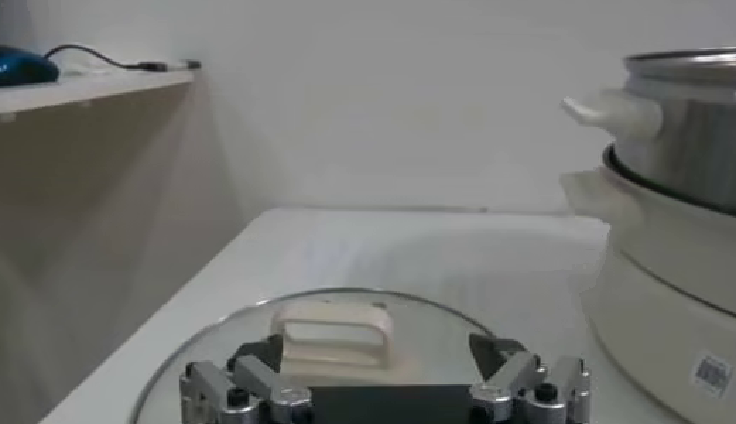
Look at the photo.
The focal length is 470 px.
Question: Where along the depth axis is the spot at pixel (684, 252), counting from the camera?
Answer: Roughly 27.8 cm

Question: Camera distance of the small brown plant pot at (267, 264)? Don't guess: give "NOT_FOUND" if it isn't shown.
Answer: NOT_FOUND

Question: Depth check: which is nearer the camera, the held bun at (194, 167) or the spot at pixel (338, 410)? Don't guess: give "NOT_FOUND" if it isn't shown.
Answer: NOT_FOUND

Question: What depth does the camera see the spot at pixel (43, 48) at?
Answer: Roughly 70.7 cm

